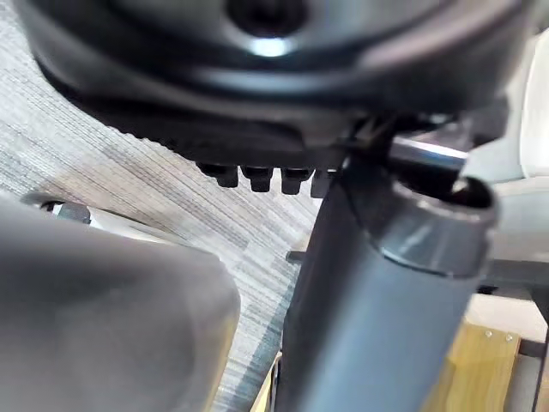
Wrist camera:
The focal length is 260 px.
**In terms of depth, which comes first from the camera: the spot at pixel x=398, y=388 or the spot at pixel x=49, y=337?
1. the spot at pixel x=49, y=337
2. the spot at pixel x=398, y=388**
2

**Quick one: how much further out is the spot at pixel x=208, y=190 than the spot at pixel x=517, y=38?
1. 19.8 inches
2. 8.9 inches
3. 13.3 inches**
1

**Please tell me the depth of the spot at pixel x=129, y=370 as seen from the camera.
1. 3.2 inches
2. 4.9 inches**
1

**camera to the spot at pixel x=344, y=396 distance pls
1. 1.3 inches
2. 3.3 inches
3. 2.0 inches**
3

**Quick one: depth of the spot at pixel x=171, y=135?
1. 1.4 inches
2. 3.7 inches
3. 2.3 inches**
3

